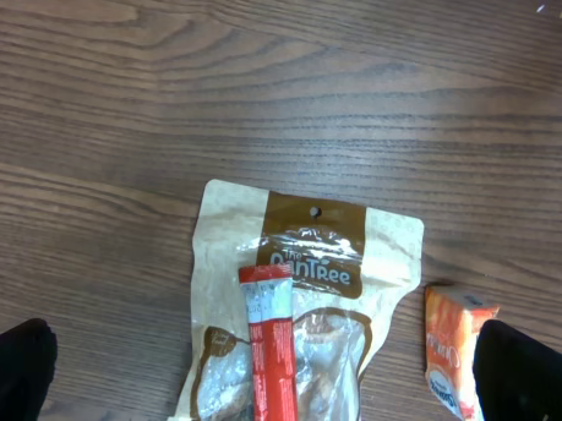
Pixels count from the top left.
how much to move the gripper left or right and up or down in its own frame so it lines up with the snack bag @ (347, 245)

It's 5.8 cm right and 7.0 cm down.

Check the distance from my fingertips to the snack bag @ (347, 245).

Looks like 18.0 cm.

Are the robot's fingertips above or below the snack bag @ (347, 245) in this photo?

In the photo, the robot's fingertips are below the snack bag @ (347, 245).

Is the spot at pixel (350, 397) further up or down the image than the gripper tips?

The spot at pixel (350, 397) is further down in the image.

